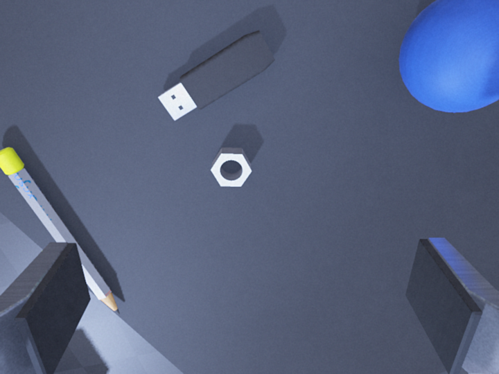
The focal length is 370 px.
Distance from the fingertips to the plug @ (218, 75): 82 mm.
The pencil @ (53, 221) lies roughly 118 mm from the fingertips.
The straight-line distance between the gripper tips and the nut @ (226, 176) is 71 mm.
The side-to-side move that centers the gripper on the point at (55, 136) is 87 mm left.
